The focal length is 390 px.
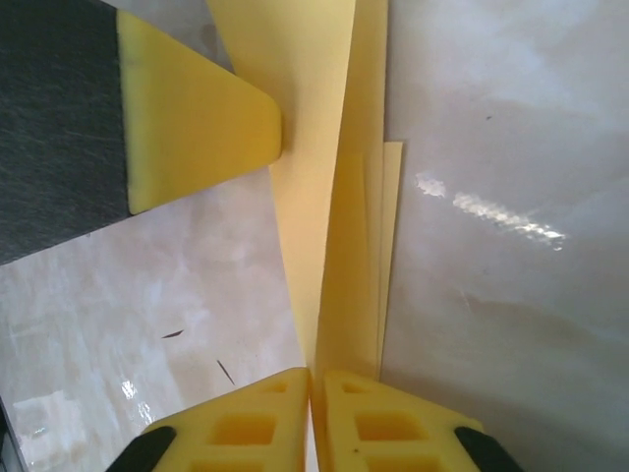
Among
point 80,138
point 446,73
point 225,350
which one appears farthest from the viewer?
point 225,350

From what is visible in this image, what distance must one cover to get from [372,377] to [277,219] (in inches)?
1.91

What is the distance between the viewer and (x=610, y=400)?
6.4cm

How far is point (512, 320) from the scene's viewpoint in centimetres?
7.4

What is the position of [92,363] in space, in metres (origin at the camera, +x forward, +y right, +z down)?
(0.186, -0.108, 0.060)

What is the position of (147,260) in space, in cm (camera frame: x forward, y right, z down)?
(15.6, -6.7, 0.8)

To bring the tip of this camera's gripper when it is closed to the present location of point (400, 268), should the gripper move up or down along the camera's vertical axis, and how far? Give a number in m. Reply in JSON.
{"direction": "up", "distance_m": 0.029}

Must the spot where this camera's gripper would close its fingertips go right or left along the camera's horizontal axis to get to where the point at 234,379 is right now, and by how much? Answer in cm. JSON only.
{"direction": "left", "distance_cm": 2.6}

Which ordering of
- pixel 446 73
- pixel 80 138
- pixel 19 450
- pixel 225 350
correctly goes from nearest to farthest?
1. pixel 80 138
2. pixel 446 73
3. pixel 225 350
4. pixel 19 450

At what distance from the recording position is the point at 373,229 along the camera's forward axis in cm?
9.0

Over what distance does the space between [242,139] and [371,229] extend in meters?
0.035

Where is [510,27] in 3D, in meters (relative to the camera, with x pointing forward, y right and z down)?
(0.075, 0.038, -0.042)

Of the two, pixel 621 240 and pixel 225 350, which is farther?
pixel 225 350

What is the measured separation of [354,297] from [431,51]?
0.191ft

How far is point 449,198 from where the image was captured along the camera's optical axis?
82 mm

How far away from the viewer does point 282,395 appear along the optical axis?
74 millimetres

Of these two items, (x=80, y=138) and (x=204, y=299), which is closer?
(x=80, y=138)

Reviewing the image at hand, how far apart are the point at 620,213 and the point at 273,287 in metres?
0.082

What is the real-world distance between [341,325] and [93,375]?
0.151 metres

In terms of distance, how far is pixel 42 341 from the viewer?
0.229 meters

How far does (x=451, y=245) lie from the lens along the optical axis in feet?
0.266

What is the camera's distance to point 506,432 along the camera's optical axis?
0.074 metres

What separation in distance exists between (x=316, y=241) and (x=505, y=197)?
0.148 feet

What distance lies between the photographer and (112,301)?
6.86 inches

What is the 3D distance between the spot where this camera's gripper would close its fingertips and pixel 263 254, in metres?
0.041

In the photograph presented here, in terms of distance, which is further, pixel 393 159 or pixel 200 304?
pixel 200 304

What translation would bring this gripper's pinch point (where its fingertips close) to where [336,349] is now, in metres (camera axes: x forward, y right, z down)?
(0.002, 0.005, -0.008)
